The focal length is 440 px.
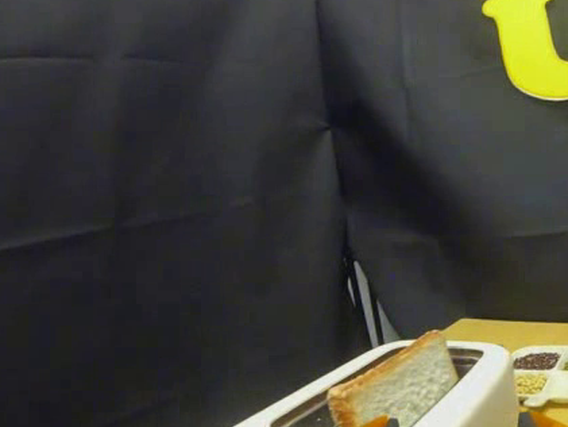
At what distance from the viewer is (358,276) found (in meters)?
1.133

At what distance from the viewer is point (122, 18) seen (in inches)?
33.07

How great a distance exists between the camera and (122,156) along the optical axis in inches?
32.95

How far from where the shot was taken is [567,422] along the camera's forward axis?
0.348 metres

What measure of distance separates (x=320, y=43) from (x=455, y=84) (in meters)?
0.447

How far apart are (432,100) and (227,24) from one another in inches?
21.28

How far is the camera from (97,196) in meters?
0.801

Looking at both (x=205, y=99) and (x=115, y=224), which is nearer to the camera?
(x=115, y=224)

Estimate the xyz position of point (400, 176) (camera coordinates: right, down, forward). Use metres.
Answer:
(0.258, -0.098, 0.973)

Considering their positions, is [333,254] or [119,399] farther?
[333,254]

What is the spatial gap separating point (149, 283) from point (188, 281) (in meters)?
0.085

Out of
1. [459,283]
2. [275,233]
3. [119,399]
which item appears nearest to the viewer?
[119,399]

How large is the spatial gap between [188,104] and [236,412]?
0.746m

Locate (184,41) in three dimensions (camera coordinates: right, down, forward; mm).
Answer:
(-261, -435, 927)

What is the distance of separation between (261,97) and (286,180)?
23.3 centimetres

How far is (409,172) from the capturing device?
949 millimetres

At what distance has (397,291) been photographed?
1.015 m

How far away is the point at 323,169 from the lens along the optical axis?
43.55 inches

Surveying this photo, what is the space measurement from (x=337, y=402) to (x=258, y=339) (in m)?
0.780

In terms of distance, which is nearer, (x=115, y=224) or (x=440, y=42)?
(x=115, y=224)

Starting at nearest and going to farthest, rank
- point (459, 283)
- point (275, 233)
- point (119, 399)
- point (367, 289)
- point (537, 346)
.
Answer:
1. point (537, 346)
2. point (119, 399)
3. point (459, 283)
4. point (275, 233)
5. point (367, 289)

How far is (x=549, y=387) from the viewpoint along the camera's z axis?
0.415m

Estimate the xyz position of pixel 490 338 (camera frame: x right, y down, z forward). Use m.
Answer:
(0.343, 0.248, 0.668)
